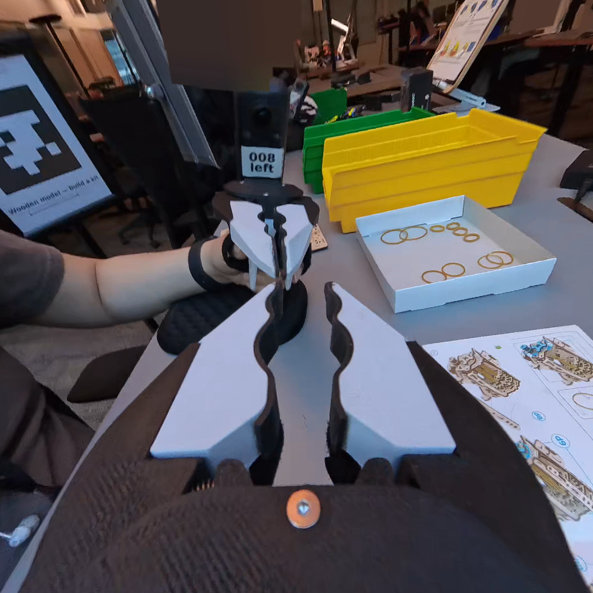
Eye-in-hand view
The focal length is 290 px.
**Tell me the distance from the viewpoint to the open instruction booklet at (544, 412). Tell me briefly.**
Close to 20.4 cm.

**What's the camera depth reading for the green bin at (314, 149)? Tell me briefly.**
Somewhere near 60.2 cm.

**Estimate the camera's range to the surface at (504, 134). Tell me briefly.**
Depth: 44.9 cm.

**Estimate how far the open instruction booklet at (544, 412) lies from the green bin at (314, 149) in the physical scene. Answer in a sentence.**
They're about 57.5 cm apart.

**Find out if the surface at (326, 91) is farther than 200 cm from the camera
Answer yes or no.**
no

